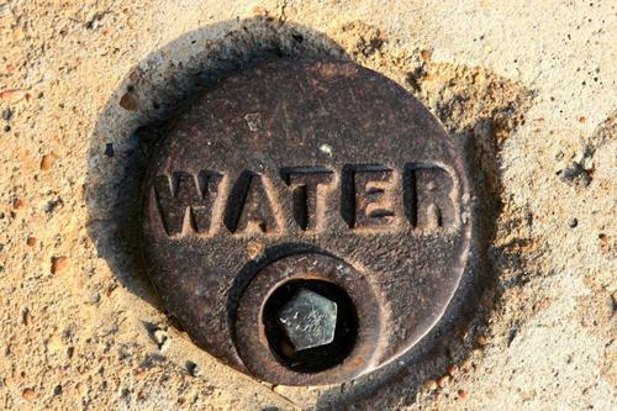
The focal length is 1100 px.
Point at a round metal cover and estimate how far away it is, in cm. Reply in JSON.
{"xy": [305, 216], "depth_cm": 42.0}
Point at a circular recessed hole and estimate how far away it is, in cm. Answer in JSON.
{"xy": [310, 321], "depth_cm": 41.2}
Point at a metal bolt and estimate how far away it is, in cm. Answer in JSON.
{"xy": [309, 320], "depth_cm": 41.2}
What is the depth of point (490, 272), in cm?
44.5
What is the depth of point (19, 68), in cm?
42.7
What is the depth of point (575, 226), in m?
0.45
